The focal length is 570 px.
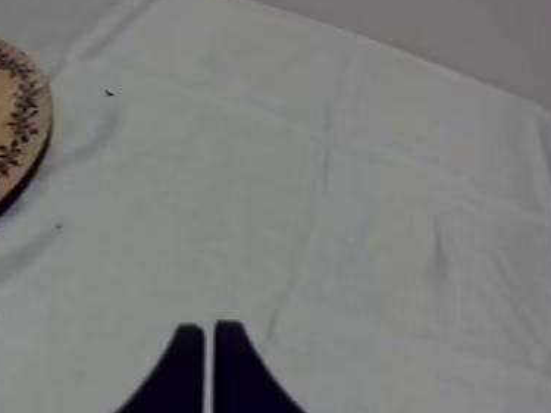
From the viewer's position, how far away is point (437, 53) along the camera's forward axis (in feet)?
1.953

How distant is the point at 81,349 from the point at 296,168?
207 millimetres

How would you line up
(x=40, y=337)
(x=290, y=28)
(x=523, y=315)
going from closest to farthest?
1. (x=40, y=337)
2. (x=523, y=315)
3. (x=290, y=28)

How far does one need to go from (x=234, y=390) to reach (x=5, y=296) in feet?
0.765

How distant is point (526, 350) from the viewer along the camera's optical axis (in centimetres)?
35.2

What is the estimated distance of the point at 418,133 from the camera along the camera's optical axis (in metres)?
0.493

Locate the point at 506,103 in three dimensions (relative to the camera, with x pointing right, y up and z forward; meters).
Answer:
(0.253, 0.112, 0.581)

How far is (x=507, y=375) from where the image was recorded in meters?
0.333

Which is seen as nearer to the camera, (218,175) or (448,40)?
(218,175)

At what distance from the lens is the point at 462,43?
585mm

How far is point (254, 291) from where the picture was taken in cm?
32.7

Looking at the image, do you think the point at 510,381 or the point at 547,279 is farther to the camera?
the point at 547,279

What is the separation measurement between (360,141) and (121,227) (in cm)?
21.5

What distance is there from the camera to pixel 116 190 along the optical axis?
35.1 cm

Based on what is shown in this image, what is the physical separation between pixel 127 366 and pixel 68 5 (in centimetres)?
37.9

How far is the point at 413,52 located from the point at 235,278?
1.255 feet

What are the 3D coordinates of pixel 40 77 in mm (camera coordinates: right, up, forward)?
(-176, 98, 398)

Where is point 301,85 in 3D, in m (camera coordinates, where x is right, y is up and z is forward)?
(0.024, 0.106, 0.494)

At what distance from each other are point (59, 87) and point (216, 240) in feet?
0.594

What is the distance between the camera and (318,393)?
291mm

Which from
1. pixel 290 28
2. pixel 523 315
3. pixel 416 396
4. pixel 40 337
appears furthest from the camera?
pixel 290 28

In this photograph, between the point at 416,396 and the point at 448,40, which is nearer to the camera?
the point at 416,396

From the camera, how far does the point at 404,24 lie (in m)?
0.583
